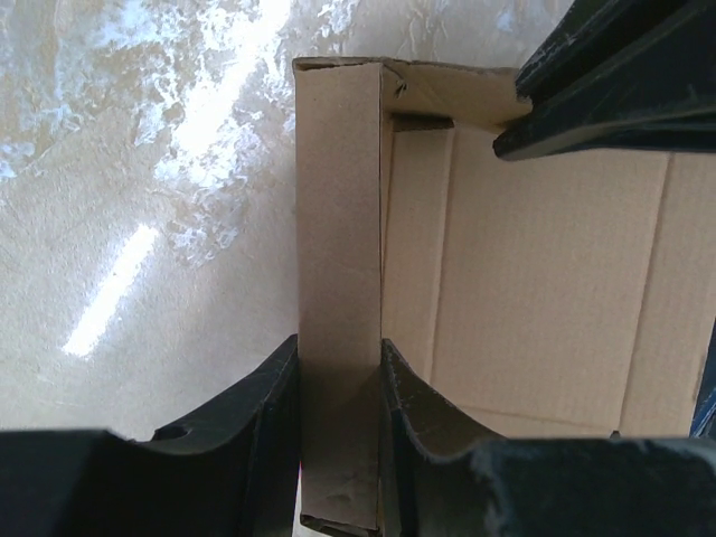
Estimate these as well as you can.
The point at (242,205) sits 17.3 cm from the camera.
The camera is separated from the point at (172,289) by 17.4 cm.
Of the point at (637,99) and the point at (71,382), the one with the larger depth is the point at (71,382).
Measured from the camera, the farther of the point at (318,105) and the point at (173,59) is the point at (173,59).
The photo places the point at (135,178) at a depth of 16.2 cm.
